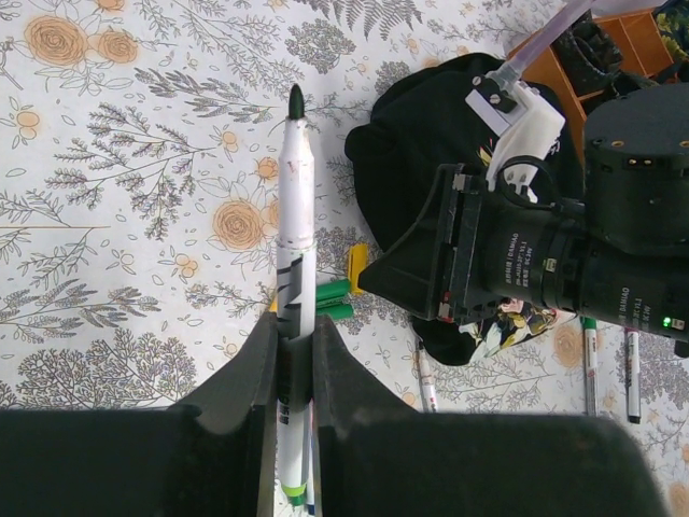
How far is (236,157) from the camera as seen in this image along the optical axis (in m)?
0.36

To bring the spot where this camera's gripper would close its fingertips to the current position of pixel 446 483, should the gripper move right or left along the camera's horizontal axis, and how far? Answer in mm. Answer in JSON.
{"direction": "right", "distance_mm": 22}

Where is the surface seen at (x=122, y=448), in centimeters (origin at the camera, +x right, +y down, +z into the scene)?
(-1.5, 1.3, 3.1)

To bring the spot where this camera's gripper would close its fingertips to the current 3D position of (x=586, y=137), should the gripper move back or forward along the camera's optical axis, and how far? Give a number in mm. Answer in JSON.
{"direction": "forward", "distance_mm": 59}

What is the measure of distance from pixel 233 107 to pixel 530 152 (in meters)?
0.23

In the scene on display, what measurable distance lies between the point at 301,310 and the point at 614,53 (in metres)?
0.59

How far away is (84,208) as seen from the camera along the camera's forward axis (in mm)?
295

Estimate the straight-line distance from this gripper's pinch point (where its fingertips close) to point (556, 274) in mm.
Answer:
171

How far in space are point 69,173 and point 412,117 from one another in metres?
0.27

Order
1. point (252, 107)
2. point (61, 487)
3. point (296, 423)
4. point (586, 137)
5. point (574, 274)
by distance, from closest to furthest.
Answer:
point (61, 487) → point (296, 423) → point (586, 137) → point (574, 274) → point (252, 107)

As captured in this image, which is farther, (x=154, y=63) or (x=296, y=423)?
(x=154, y=63)

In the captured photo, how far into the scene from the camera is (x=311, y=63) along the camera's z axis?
1.380 feet

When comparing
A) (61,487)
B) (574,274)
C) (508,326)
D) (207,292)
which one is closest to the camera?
(61,487)

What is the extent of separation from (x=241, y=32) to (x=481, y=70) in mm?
227

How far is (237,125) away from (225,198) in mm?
65

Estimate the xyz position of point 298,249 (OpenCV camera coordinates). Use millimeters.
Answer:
(-11, -2, 107)

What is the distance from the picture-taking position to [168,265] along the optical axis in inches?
12.40

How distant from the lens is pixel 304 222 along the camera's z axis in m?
0.10

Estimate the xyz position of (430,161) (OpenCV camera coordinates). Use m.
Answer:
(0.069, -0.080, 0.389)

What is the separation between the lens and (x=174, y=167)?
13.13 inches

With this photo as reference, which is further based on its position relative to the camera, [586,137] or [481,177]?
[481,177]

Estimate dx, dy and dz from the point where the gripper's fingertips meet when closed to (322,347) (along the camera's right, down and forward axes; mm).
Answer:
(10, 0, -39)

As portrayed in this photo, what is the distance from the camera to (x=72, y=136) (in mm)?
302

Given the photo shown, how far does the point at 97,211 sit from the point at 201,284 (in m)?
0.09

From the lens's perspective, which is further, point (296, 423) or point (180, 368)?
point (180, 368)

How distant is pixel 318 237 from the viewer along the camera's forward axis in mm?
381

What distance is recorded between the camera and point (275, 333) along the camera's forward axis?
0.12m
